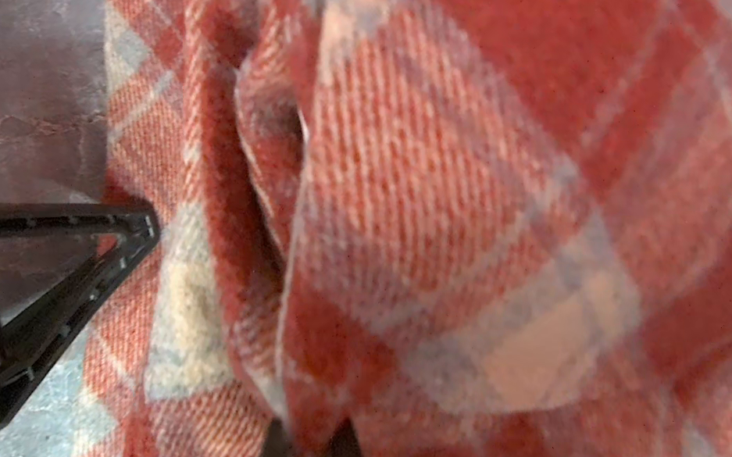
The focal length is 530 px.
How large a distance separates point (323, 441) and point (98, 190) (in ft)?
0.55

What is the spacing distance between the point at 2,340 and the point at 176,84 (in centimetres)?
9.7

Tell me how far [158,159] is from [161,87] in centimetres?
2.5

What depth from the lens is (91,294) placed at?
0.18 meters

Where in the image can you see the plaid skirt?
(490, 179)

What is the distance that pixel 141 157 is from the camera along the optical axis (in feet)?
0.63

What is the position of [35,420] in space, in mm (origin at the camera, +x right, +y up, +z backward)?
(-135, -73, -210)

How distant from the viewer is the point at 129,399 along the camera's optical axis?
0.544 feet

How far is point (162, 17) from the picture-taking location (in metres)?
0.18

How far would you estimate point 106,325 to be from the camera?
18.1cm

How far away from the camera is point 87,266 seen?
0.599 ft

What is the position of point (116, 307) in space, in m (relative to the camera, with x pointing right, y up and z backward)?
(-0.090, -0.026, -0.184)

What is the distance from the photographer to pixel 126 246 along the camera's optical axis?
0.18 m

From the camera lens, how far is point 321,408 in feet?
0.30
